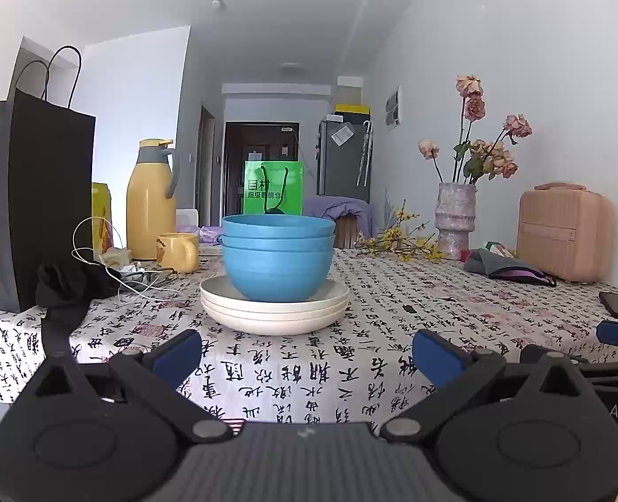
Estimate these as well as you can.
Please report the distance between the lens and the point at (106, 130). Roughly is fine. 270 centimetres
closer one? the green paper shopping bag / the point at (148, 77) the green paper shopping bag
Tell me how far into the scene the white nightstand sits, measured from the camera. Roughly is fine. This photo doesn't show any white nightstand.
Along the viewing direction, how far away is the point at (216, 212)? Roughly is fine. 480 centimetres
